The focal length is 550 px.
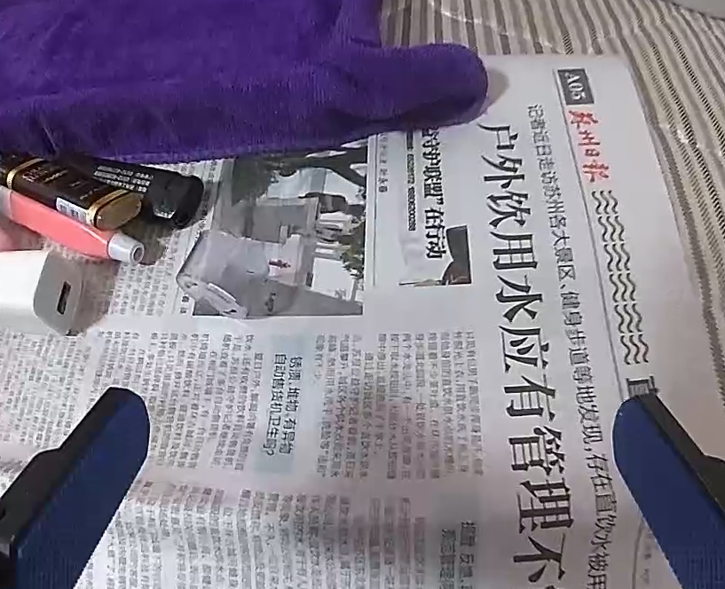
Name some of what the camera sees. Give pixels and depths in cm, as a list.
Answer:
- black-and-gold tube [97,191]: 19.1 cm
- white charger plug [35,293]: 16.8 cm
- pink tube [61,235]: 19.6 cm

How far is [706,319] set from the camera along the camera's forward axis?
162mm

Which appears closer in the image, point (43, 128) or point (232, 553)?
point (232, 553)

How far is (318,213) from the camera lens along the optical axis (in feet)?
0.66

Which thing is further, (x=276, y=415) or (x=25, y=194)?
(x=25, y=194)

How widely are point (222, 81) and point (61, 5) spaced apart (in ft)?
0.74

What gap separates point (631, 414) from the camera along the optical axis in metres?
0.10

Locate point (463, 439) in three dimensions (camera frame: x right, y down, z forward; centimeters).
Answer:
(2.9, 4.3, 15.4)

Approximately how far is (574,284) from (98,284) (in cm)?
17.5

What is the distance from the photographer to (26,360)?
0.603 ft

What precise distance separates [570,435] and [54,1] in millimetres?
404

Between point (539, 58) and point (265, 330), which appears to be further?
point (539, 58)

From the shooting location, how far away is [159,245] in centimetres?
20.2

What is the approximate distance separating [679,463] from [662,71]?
214mm

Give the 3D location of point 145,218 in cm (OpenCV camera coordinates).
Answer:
(-8.7, -2.9, 20.4)

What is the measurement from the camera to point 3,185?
0.648 feet

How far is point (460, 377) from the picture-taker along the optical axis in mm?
164

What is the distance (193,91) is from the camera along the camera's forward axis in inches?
7.39
